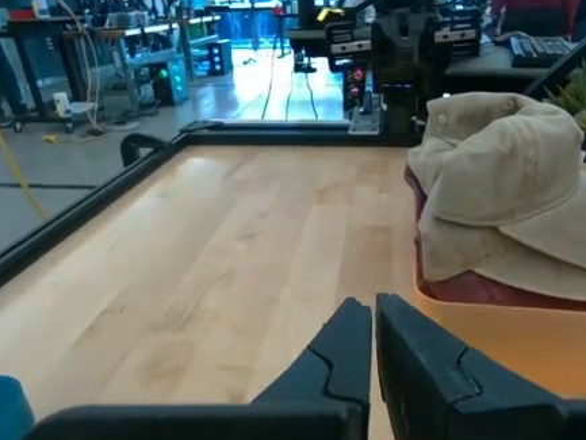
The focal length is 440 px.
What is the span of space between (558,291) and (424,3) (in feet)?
1.356

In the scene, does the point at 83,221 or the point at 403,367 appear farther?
the point at 83,221

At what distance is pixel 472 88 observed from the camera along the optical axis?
989 mm

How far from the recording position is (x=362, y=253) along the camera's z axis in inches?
16.47

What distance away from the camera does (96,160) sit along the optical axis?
3.531 m

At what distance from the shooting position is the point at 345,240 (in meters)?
0.445

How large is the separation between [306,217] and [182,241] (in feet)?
0.448

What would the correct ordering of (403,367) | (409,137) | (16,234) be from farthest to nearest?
(16,234)
(409,137)
(403,367)

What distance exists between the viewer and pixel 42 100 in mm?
4448

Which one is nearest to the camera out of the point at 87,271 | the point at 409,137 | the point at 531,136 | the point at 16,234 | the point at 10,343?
the point at 531,136

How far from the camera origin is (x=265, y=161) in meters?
0.672

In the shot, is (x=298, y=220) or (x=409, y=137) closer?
(x=298, y=220)

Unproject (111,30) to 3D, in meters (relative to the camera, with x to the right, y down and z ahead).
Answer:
(-1.687, -1.772, 4.255)

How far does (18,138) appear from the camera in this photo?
4185 mm

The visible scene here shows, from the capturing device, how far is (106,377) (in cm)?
30.1

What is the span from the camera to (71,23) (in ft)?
13.222

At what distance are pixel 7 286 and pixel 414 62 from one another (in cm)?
47.4

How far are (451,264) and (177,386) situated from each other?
191 millimetres

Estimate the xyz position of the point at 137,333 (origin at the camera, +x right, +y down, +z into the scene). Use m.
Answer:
(-0.117, 0.086, 0.339)

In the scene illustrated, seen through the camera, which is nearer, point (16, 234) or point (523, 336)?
point (523, 336)

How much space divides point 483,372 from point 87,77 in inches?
197.70

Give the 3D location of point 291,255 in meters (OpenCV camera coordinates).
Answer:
(0.000, 0.034, 0.425)

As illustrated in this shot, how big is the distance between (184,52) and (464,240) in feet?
16.826
